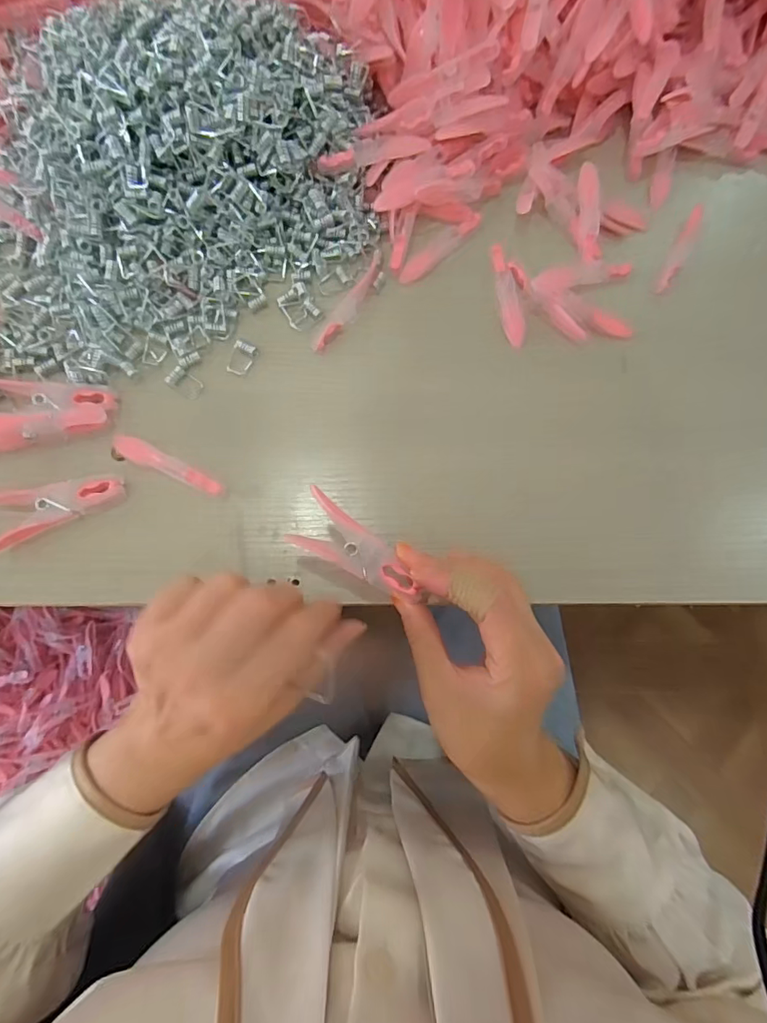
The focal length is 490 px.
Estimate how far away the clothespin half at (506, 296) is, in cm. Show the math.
Edge pixels: (500, 245), (513, 347)
Actual size ≈ 7.2 cm
Size in the image = √((513 - 500)² + (347 - 245)²) = 103 px
Distance = focal length · actual size / size in the image = 490 · 7.2 / 103 = 34.3 cm
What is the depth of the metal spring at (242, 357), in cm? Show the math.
Edge pixels: (248, 341), (237, 376)
Actual size ≈ 2.4 cm
Size in the image = √((248 - 237)² + (376 - 341)²) = 37 px
Distance = focal length · actual size / size in the image = 490 · 2.4 / 37 = 31.8 cm
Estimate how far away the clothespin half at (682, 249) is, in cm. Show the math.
Edge pixels: (702, 207), (659, 294)
Actual size ≈ 7.2 cm
Size in the image = √((702 - 659)² + (294 - 207)²) = 97 px
Distance = focal length · actual size / size in the image = 490 · 7.2 / 97 = 36.4 cm
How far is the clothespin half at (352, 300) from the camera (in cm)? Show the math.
Edge pixels: (382, 256), (316, 351)
Actual size ≈ 8.0 cm
Size in the image = √((382 - 316)² + (351 - 256)²) = 116 px
Distance = focal length · actual size / size in the image = 490 · 8.0 / 116 = 33.8 cm
